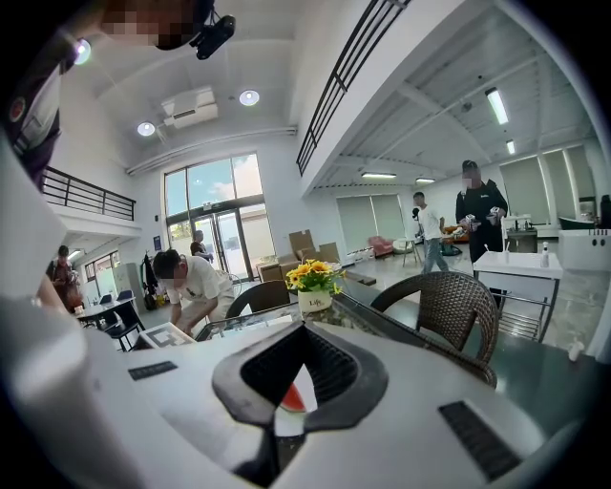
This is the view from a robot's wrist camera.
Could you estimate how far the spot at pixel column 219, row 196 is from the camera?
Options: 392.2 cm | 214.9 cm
392.2 cm
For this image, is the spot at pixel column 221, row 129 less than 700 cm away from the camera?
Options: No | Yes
Yes
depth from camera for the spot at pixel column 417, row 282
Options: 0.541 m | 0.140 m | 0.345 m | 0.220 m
0.541 m
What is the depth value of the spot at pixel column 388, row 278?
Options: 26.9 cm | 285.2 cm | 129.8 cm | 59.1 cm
285.2 cm
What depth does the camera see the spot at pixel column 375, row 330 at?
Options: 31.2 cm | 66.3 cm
31.2 cm
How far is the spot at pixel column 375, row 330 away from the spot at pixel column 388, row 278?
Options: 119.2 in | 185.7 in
119.2 in
